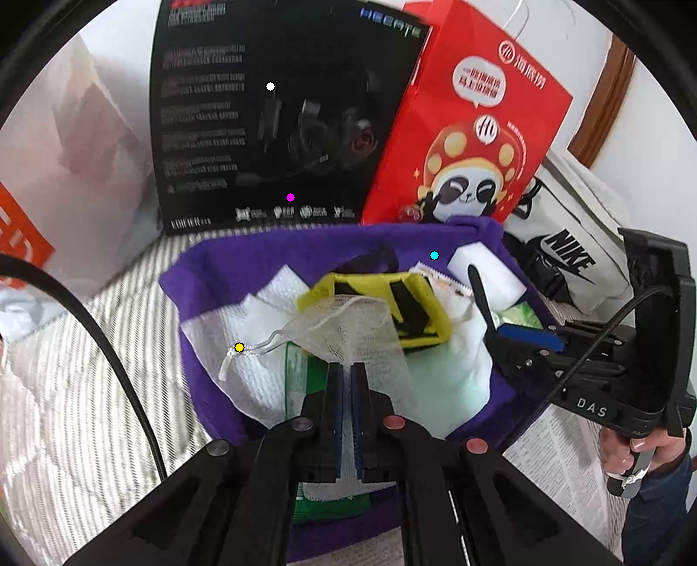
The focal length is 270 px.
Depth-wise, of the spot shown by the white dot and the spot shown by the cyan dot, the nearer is the spot shown by the white dot.
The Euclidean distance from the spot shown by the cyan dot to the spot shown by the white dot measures 227 mm.
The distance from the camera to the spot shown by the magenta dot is 233 mm.
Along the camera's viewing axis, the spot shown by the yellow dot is 149 mm out.
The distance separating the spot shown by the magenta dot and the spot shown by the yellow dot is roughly 151 mm.
